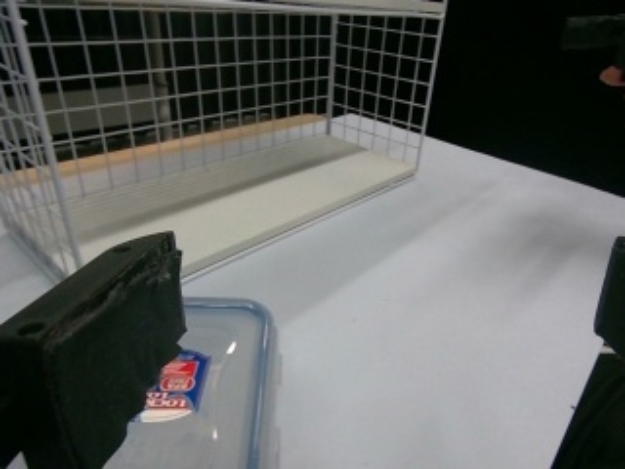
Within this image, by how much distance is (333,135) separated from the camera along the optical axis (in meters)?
0.613

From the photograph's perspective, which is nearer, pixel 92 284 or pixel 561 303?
pixel 92 284

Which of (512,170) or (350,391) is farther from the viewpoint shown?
(512,170)

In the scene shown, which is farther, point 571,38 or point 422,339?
point 571,38

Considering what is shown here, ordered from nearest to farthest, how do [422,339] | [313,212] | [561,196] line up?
1. [422,339]
2. [313,212]
3. [561,196]

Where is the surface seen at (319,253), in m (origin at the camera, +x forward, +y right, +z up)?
(0.374, 0.007, -0.016)

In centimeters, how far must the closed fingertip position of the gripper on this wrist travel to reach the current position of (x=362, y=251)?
27.0

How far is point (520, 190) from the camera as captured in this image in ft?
1.704

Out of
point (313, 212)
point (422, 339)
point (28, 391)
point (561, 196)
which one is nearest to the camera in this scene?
point (28, 391)

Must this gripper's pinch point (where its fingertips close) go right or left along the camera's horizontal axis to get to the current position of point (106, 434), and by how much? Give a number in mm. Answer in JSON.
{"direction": "left", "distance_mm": 51}

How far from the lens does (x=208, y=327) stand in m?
0.290

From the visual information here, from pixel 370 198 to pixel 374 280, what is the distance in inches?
6.04

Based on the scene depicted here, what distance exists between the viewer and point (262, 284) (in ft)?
1.090

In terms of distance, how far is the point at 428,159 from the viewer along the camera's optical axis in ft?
1.963

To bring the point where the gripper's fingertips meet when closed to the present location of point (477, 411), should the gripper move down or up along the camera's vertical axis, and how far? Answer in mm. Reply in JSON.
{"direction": "down", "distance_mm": 95}

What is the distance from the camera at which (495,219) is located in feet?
1.467

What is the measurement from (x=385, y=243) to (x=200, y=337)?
190 millimetres

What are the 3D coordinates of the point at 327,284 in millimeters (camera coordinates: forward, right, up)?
(335, 12, -39)

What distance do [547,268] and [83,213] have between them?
414 mm

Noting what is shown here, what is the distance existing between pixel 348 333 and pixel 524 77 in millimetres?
574

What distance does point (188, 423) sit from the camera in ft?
0.745

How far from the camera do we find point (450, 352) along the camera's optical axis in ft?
0.904

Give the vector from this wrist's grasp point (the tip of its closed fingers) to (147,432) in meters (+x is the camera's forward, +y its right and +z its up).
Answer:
(0.110, -0.103, -0.093)

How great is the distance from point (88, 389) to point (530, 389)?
262mm

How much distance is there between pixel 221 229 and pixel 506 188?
1.198 feet

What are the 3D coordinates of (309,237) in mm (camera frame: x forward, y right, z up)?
(397, -2, -3)

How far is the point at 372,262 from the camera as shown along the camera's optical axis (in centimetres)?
36.5
